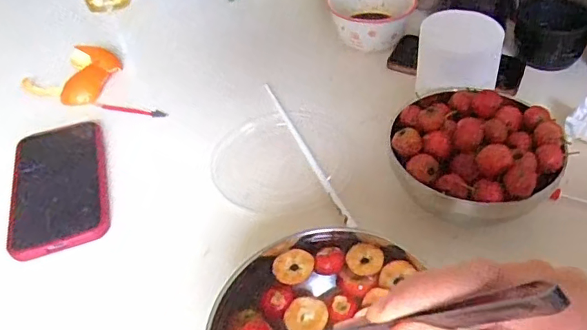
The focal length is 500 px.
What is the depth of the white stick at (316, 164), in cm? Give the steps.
Endpoints: (265, 83), (354, 228)
Actual span ≈ 17.6 cm
Span in the image = √((354 - 265)² + (228 - 83)²) = 170 px
Distance from the camera = focal length · actual span / span in the image = 500 · 17.6 / 170 = 51.8 cm
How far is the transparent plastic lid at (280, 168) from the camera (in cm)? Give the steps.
Endpoints: (210, 162), (348, 162)
Actual span ≈ 14.2 cm
Span in the image = 348 - 210 = 138 px
Distance from the camera = focal length · actual span / span in the image = 500 · 14.2 / 138 = 51.4 cm
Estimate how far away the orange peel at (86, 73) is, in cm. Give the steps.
Endpoints: (35, 95), (109, 49)
Actual span ≈ 10.3 cm
Span in the image = √((109 - 35)² + (95 - 49)²) = 87 px
Distance from the camera = focal length · actual span / span in the image = 500 · 10.3 / 87 = 59.2 cm
